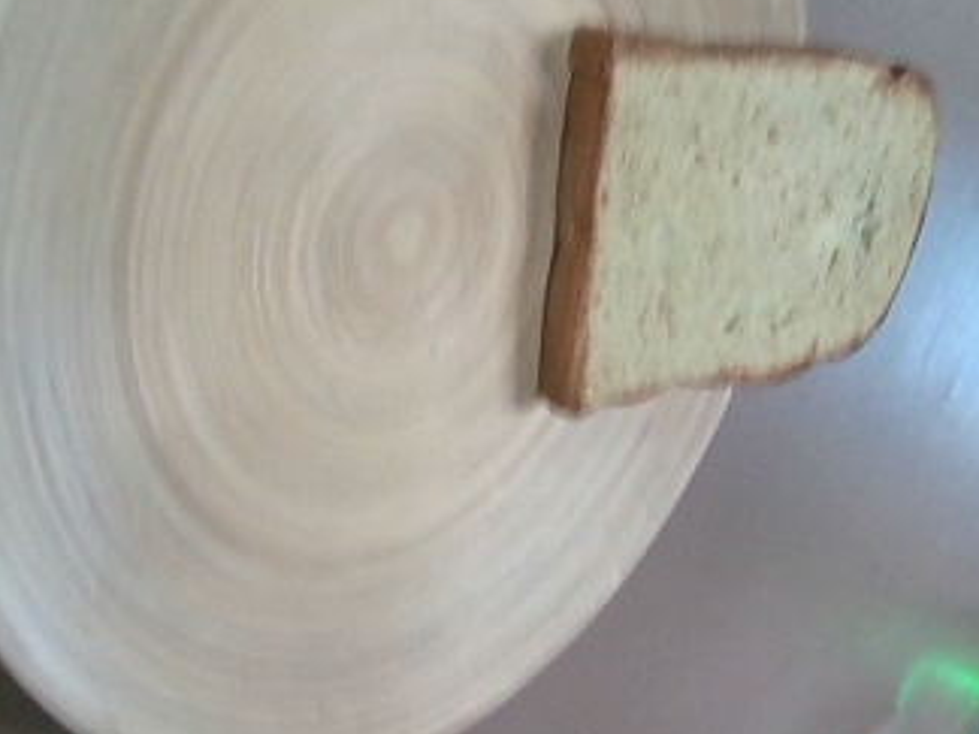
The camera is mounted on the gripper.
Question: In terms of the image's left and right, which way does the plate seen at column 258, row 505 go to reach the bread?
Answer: right

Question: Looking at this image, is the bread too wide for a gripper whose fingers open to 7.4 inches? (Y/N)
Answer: N

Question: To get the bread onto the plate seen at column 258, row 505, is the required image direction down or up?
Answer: down

